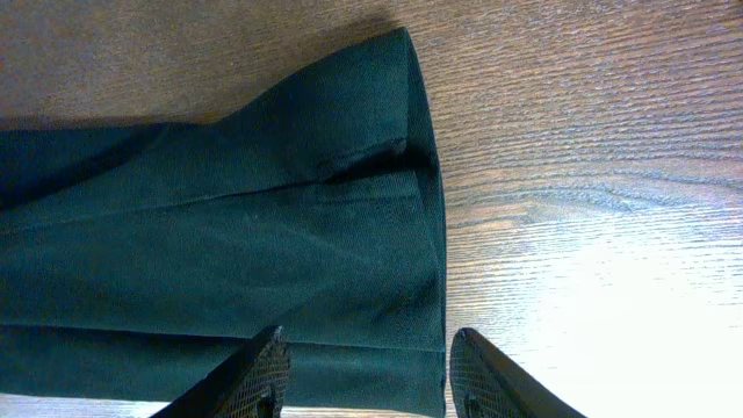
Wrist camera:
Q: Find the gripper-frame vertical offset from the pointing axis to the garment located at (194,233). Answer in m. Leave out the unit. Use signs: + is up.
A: -0.029
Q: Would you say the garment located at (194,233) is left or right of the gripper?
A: left
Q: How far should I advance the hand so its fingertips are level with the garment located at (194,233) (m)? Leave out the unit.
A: 0.112
